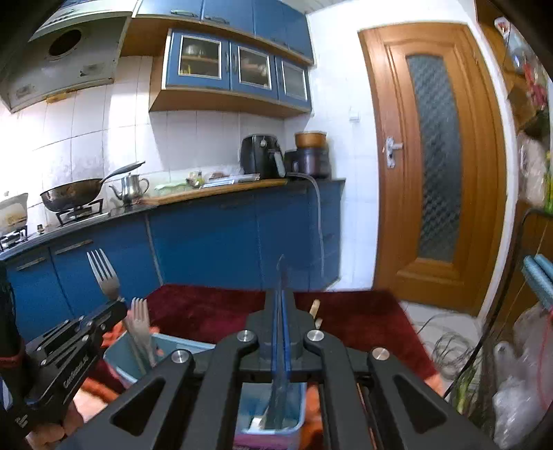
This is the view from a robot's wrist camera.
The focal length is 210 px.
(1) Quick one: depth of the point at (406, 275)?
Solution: It's roughly 115.6 cm from the lens.
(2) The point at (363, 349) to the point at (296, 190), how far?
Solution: They're about 93.5 cm apart.
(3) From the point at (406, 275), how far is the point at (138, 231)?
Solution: Estimated: 142.1 cm.
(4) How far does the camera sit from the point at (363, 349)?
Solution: That's 26.3 cm.
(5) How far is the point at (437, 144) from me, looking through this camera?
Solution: The point at (437, 144) sits about 83.7 cm away.
